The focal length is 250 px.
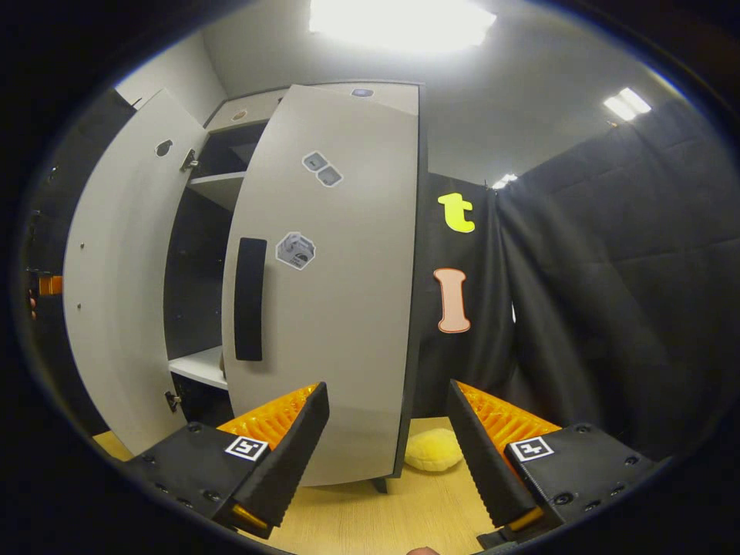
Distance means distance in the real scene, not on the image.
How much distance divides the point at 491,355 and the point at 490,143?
1.359 meters

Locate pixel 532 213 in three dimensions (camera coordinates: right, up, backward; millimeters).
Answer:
(687, 321, -860)

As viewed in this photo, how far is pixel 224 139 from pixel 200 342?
576 mm

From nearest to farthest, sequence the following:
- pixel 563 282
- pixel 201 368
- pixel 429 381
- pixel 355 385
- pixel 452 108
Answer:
1. pixel 355 385
2. pixel 201 368
3. pixel 563 282
4. pixel 429 381
5. pixel 452 108

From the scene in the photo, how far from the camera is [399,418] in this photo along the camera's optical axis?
32.5cm

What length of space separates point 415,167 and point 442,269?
68.0 centimetres

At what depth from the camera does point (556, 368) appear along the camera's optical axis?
25.74 inches

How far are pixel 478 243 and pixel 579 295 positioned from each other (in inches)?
20.96

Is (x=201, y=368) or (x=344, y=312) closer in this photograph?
(x=344, y=312)

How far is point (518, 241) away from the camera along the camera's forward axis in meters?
0.943

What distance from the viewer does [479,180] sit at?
1.170 metres

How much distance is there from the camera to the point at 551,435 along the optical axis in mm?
56

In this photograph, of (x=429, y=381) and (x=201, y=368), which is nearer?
(x=201, y=368)

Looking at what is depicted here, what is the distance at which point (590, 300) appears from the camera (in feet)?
1.871

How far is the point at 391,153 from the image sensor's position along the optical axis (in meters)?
0.344

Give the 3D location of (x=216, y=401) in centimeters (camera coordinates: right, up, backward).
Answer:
(-44.1, -38.5, -50.6)

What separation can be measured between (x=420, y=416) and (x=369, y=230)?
90.5cm

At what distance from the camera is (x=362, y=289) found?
0.320 m

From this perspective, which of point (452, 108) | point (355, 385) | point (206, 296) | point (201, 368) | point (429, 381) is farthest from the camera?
point (452, 108)

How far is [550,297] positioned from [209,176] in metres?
1.130

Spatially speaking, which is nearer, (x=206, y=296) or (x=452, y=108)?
(x=206, y=296)

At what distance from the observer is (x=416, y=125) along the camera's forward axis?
366mm

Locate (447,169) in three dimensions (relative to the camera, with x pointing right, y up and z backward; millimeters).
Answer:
(400, 660, -1155)
